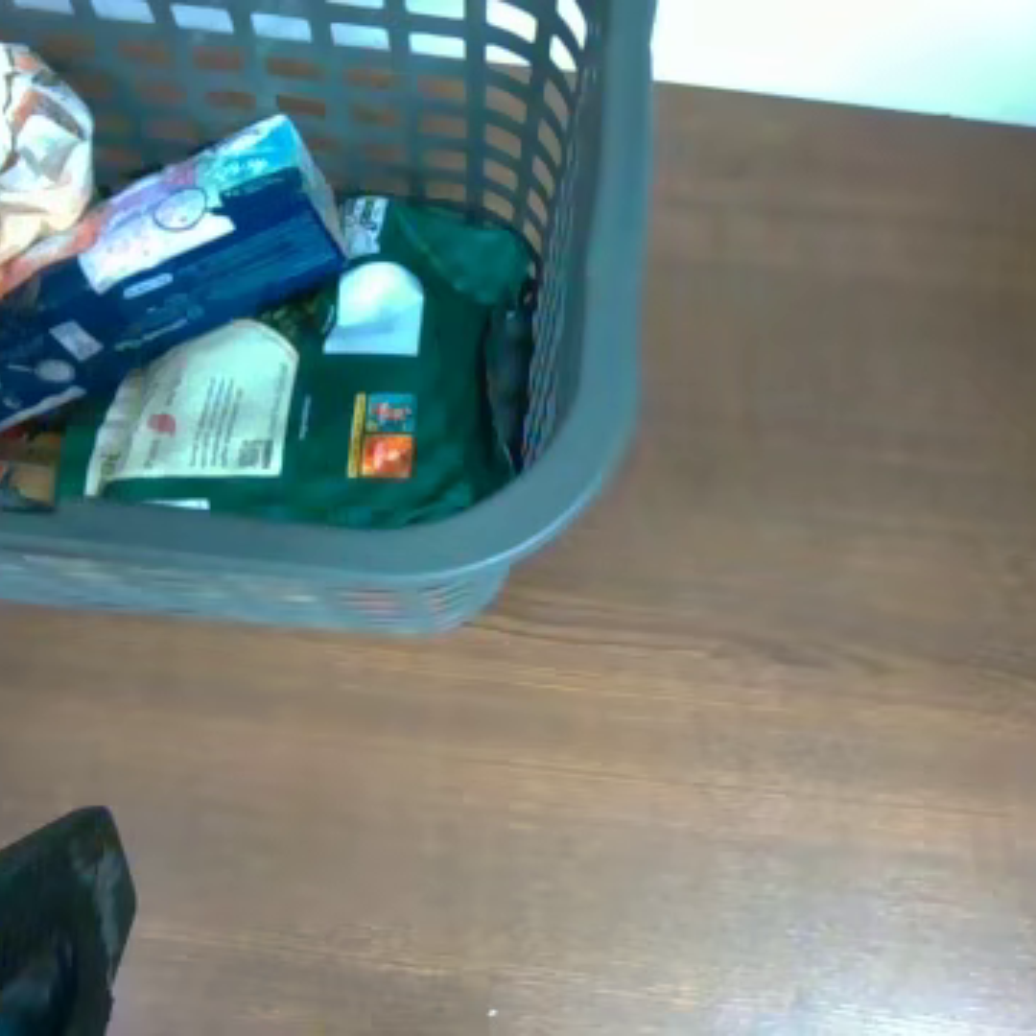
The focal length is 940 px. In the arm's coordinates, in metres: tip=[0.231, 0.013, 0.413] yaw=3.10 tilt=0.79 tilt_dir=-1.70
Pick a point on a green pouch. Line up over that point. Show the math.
Green pouch: pixel (309, 418)
Where the gripper would land: (527, 866)
Gap right in the image ≈ -0.109 m
Gap up in the image ≈ 0.195 m
Image right, in the arm's axes = (cos(yaw), sin(yaw)) = (cos(3.10), sin(3.10)) = (-0.999, 0.042)
Image up, in the arm's axes = (-sin(yaw), cos(yaw)) = (-0.042, -0.999)
Move = gap right × image right + gap up × image up = -0.109 × (-0.999, 0.042) + 0.195 × (-0.042, -0.999) = (0.101, -0.199) m
Target = tip + move = (0.231, 0.013) + (0.101, -0.199) = (0.332, -0.186) m
Distance to move = √(0.101² + (-0.199)²) = 0.223 m
Already lined up (within 0.02 m)? 0.223 ≥ 0.02, so no
